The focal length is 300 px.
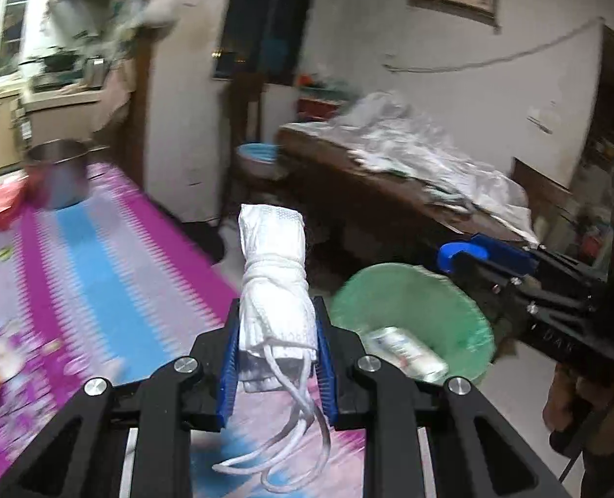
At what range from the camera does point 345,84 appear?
5.846ft

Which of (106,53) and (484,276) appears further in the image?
(106,53)

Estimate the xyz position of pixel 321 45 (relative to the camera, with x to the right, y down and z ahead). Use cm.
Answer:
(14.4, -149.7, 183.7)

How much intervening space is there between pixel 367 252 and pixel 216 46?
131.1 cm

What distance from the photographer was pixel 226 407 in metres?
0.070

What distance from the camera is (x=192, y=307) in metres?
0.309

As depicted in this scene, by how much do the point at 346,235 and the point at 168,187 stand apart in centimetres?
98.3

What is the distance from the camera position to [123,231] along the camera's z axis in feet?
1.248

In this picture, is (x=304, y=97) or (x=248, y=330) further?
(x=304, y=97)

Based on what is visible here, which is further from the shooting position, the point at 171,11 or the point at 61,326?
the point at 171,11

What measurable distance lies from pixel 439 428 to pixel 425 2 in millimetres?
2222

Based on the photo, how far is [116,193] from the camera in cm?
45.8

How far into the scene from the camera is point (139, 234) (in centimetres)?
38.8

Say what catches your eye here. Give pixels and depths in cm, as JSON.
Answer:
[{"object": "green bin", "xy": [412, 328], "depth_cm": 51.6}, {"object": "rolled white face mask", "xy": [273, 275], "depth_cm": 10.8}, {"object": "can", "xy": [404, 351], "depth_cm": 47.2}]

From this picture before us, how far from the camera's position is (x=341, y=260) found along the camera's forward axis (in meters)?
1.437

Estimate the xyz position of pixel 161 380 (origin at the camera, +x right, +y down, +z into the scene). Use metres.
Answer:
(-0.037, 0.035, 0.066)

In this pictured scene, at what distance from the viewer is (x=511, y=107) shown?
1309mm

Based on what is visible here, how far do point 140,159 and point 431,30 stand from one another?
190.0 cm
